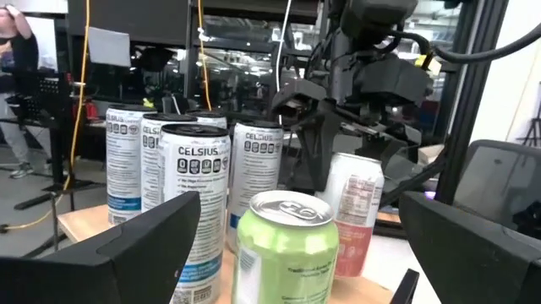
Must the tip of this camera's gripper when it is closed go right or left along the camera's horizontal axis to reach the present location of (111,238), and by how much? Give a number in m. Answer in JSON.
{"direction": "left", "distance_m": 0.050}

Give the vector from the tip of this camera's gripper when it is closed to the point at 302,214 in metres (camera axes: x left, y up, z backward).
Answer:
(-0.007, -0.016, -0.054)

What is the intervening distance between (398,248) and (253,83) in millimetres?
3342

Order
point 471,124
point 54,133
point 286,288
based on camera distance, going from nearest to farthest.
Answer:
point 286,288, point 471,124, point 54,133

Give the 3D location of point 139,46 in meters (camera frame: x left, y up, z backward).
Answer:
(1.723, 1.409, -3.515)

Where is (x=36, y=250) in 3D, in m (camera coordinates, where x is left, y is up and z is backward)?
(1.610, -0.652, -1.845)

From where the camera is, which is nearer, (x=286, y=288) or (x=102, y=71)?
(x=286, y=288)

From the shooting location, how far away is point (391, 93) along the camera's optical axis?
0.841 feet

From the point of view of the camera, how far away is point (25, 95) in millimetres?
2059

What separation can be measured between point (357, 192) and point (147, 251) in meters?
0.21

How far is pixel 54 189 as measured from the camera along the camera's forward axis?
8.566 feet

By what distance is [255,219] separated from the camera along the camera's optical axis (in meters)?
0.16

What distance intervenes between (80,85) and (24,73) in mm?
502

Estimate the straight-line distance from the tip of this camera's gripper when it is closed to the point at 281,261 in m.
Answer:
0.06

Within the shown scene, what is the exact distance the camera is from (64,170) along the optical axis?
9.440 feet

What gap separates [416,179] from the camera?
694 millimetres

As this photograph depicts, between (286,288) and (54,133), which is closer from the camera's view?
(286,288)

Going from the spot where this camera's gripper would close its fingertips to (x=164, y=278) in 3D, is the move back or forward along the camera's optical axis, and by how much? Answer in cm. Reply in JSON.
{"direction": "back", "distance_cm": 2.9}

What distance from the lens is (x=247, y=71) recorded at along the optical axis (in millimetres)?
3729

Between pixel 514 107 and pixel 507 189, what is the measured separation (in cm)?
242.5

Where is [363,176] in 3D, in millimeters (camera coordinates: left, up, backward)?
(-81, -19, -247)

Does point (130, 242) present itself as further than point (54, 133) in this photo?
No

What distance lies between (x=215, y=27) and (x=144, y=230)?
427.0 cm

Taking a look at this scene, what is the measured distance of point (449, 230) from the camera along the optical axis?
0.08m

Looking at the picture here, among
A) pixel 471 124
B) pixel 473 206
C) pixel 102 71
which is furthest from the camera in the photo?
pixel 102 71

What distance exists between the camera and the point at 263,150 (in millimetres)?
298

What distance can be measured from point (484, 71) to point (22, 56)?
11.007ft
